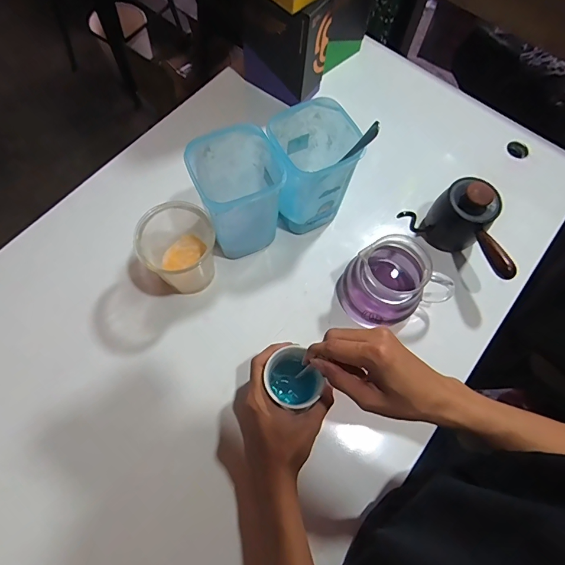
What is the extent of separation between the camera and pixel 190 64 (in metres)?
1.523

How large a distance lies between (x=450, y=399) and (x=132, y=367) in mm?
358

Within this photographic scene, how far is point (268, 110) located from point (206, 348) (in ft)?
1.322

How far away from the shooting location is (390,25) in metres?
1.070

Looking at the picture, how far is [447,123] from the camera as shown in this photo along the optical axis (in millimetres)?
665

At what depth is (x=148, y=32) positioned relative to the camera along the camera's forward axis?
1.529 m

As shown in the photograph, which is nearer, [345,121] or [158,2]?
[345,121]

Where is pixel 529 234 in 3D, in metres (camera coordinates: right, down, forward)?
(0.434, -0.085, 0.683)

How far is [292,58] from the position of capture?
548 millimetres

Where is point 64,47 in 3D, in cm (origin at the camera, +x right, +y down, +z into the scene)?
(-86.9, -93.7, 154.7)

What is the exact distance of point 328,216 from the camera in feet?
1.762

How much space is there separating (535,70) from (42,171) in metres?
1.889

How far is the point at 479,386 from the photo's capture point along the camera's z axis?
3.564ft

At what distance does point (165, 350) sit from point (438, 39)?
112.7 cm

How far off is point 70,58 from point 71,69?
1.56 inches

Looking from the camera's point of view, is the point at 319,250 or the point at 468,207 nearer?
the point at 468,207

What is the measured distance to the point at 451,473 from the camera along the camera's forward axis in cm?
37.3

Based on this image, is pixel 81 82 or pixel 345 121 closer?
pixel 345 121

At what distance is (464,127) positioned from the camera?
0.647m

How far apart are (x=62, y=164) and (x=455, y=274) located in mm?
1858

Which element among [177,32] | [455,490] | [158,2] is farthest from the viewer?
[158,2]

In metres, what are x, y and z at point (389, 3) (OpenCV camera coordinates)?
(0.282, -0.734, 1.020)

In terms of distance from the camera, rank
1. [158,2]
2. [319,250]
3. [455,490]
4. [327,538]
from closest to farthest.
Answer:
[455,490] → [327,538] → [319,250] → [158,2]
